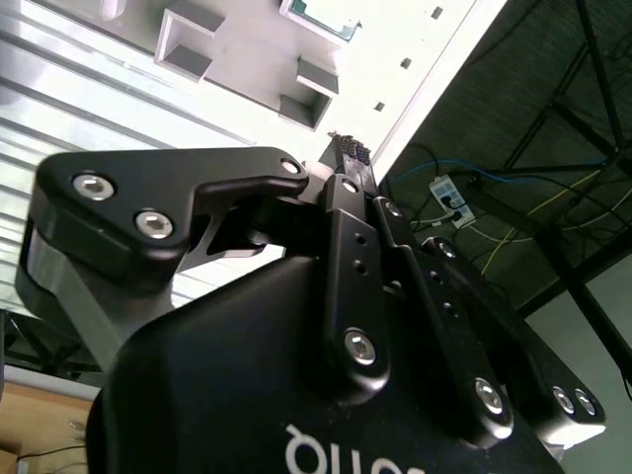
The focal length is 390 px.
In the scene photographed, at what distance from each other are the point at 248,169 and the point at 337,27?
0.214 m

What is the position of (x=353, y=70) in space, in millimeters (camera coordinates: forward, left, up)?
(309, -31, 131)

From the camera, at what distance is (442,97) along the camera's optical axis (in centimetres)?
114.2

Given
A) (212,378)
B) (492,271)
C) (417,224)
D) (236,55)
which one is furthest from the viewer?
(492,271)

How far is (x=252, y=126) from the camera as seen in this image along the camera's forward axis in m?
0.346

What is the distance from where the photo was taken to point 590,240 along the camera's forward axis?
57.46 inches

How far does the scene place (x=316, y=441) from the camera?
0.060 meters

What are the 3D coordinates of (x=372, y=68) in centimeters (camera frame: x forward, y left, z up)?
(31.2, -4.7, 13.4)

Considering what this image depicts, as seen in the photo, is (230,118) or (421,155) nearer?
(230,118)

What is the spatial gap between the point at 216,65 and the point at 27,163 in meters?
0.219

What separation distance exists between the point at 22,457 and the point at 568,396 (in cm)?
150.1

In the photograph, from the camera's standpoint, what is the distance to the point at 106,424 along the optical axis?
0.180 feet

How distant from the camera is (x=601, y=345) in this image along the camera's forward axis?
54.45 inches

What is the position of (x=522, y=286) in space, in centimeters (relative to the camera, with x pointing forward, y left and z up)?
(162.9, -87.5, -21.4)

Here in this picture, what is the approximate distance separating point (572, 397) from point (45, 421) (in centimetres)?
123.8

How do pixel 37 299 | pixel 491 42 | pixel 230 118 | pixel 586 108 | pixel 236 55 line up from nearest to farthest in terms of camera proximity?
pixel 37 299 < pixel 236 55 < pixel 230 118 < pixel 491 42 < pixel 586 108

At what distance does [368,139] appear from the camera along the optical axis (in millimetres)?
353

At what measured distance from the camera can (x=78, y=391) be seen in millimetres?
969

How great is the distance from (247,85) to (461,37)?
6.69 inches

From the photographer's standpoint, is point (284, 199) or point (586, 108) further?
point (586, 108)

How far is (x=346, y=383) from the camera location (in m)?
0.065

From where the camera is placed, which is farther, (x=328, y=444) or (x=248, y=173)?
(x=248, y=173)

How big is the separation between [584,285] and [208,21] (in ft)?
4.209
